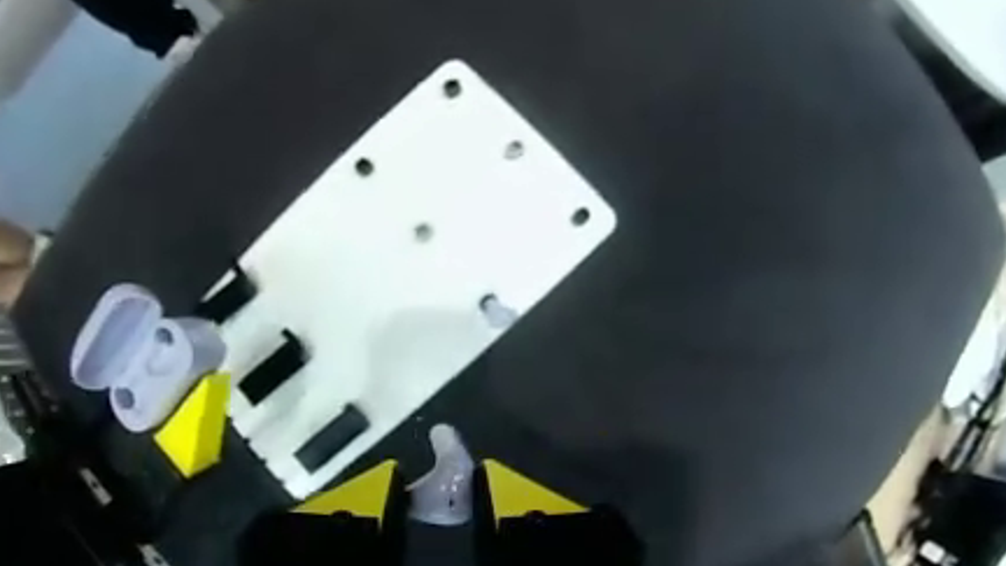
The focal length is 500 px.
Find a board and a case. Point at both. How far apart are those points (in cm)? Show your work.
Board: at (424, 262), depth ≈ 31.2 cm
Case: at (131, 348), depth ≈ 14.9 cm
Offset across the image ≈ 10.3 cm
Depth offset = 31.2 - 14.9 = 16.3 cm
Straight-line distance = sqrt(offset across the image^2 + depth offset^2) = sqrt(10.3^2 + 16.3^2) = 19.3 cm
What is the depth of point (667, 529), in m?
0.29
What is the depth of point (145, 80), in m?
1.10
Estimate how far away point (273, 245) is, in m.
0.32
